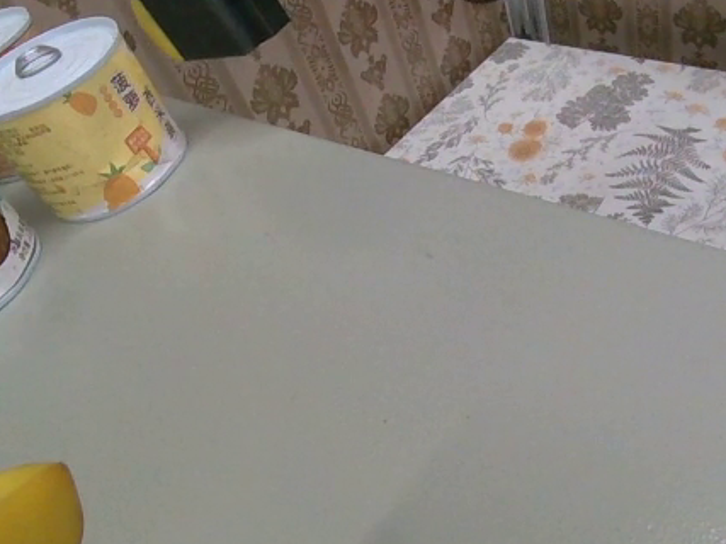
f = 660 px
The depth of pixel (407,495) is 17.2 centimetres.
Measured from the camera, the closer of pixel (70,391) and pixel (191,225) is pixel (70,391).
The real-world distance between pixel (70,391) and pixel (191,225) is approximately 8.3 centimetres.
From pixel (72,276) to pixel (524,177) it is 57.2 centimetres.
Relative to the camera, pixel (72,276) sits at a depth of 28.9 centimetres.
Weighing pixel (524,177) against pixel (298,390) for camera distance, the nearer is pixel (298,390).
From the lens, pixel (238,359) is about 22.4 centimetres away.
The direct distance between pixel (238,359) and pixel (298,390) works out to 2.8 centimetres.
